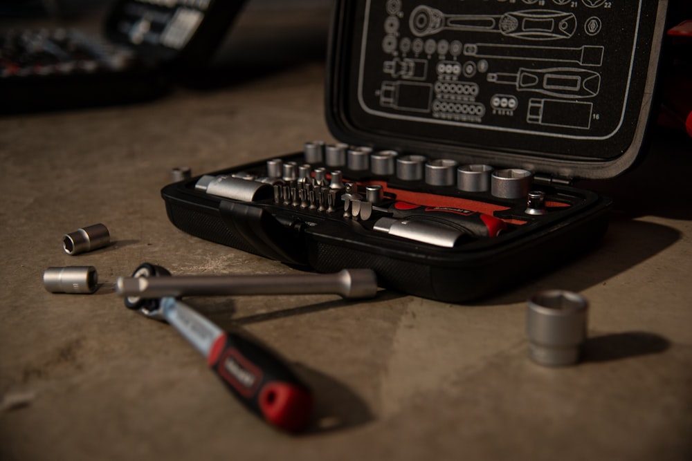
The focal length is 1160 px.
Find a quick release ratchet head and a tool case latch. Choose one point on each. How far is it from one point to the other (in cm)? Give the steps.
Quick release ratchet head: at (145, 303), depth ≈ 57.4 cm
Tool case latch: at (264, 232), depth ≈ 60.2 cm
Offset across the image ≈ 6.7 cm
Depth offset = 60.2 - 57.4 = 2.8 cm
Straight-line distance = √(offset across the image² + depth offset²) = √(6.7² + 2.8²) = 7.3 cm
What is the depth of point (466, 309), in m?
0.57
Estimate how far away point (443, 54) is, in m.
0.74
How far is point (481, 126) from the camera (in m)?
0.72
